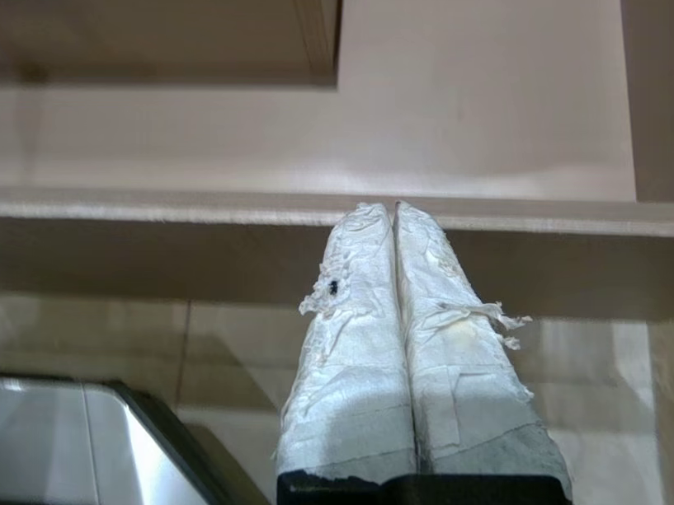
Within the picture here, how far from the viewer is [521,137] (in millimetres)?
450

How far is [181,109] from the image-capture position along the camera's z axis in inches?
18.63

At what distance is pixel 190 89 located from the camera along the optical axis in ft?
1.56

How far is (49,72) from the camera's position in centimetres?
48.3

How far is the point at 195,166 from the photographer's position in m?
0.46

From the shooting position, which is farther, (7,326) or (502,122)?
(7,326)

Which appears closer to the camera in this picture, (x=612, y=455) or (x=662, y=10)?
(x=662, y=10)

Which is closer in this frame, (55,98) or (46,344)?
(55,98)

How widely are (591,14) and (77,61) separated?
44.9 cm

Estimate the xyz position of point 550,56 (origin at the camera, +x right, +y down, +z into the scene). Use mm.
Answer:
(185, -170, 462)

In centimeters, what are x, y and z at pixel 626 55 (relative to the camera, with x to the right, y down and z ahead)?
(25.1, -17.1, 45.9)

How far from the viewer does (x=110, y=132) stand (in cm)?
47.2

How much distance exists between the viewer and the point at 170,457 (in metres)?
0.42

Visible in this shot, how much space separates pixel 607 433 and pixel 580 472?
0.177 ft

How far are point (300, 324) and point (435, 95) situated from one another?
0.32 m

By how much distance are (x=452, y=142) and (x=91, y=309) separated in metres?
0.50

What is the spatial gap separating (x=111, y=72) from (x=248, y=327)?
0.32 metres

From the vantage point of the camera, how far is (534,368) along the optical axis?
2.043 ft

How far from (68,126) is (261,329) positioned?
30.6cm

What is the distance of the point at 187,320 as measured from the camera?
662mm

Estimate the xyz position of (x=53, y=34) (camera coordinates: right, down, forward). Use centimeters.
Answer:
(-22.5, -17.4, 42.8)
